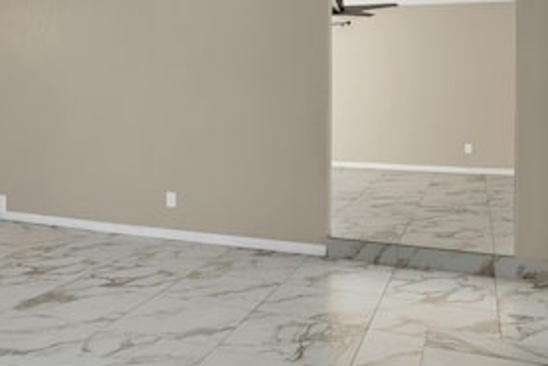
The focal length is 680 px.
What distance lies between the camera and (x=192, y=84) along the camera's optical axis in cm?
536

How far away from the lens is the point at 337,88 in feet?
32.4

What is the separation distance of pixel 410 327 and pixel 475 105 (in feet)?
20.4

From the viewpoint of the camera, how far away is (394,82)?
31.7 feet

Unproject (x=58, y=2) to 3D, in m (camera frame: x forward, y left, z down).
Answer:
(5.60, 1.88, -1.58)

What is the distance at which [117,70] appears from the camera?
5.52 meters

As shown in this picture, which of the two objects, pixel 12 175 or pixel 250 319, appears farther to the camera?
pixel 12 175

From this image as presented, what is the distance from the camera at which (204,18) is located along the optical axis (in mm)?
5266

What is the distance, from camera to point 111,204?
5679 millimetres

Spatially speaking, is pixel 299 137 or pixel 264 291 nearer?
pixel 264 291

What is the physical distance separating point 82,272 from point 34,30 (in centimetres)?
246

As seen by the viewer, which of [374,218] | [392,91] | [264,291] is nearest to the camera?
[264,291]

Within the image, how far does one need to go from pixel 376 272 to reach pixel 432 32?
5.40m

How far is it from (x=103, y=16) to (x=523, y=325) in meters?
3.75

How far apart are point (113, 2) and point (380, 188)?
12.7 ft

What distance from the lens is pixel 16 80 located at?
5809 mm

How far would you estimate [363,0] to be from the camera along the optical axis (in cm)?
880

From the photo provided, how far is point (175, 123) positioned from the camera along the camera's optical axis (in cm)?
545

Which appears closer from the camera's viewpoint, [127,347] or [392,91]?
[127,347]

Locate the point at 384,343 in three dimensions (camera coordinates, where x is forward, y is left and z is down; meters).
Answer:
(3.54, -0.50, 0.75)

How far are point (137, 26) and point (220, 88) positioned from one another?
2.94 ft

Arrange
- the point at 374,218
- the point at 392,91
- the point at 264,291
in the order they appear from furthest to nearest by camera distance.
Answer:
the point at 392,91, the point at 374,218, the point at 264,291

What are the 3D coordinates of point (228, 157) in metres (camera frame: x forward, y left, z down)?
(5.37, 0.37, -0.21)
